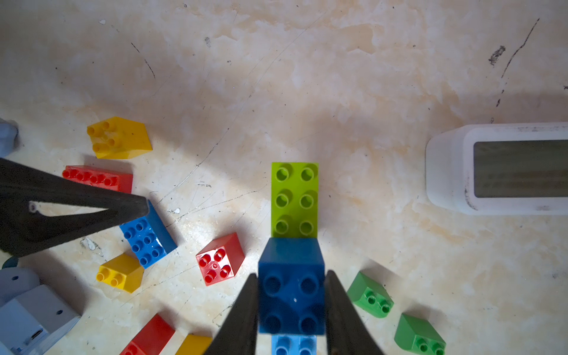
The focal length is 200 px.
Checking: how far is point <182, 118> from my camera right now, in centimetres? 23.1 centimetres.
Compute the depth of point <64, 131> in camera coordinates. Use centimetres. 23.9 centimetres.
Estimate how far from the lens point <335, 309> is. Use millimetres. 74 millimetres.
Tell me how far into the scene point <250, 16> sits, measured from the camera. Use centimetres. 22.2 centimetres.
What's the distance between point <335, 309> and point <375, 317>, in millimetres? 209 millimetres.
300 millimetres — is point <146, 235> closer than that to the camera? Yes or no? Yes.
